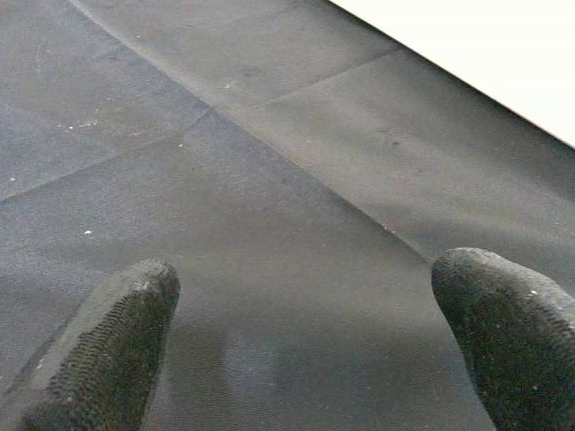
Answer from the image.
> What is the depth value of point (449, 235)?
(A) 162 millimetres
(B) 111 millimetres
(A) 162 millimetres
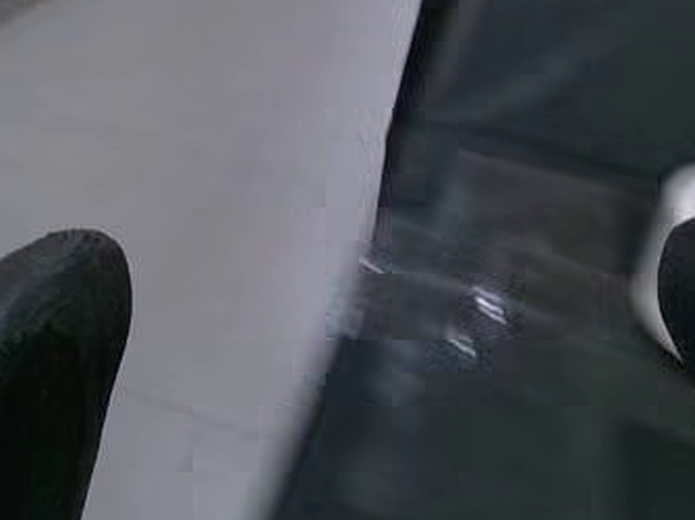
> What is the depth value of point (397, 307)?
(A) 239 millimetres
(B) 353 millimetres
(A) 239 millimetres
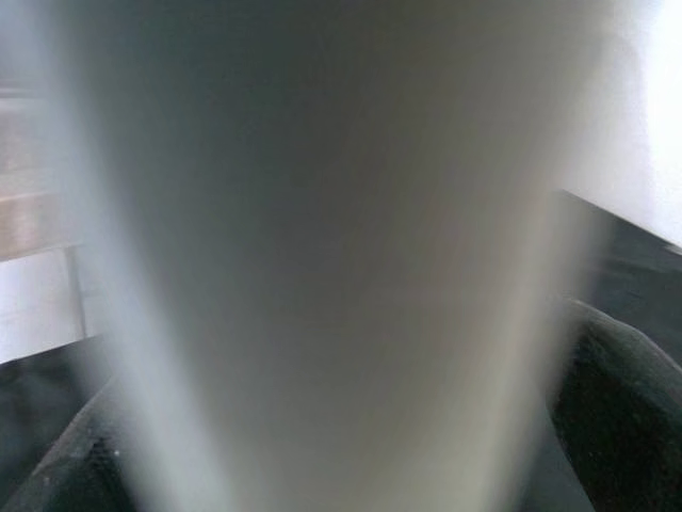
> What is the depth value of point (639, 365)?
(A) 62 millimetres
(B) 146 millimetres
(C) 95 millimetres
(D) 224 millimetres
(A) 62 millimetres
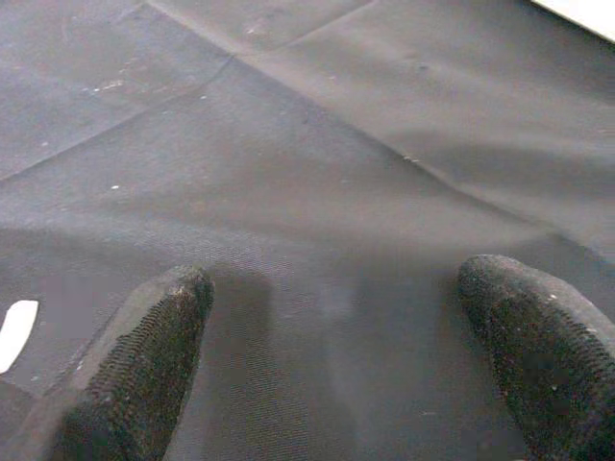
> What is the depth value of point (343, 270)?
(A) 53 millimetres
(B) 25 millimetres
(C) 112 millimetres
(C) 112 millimetres
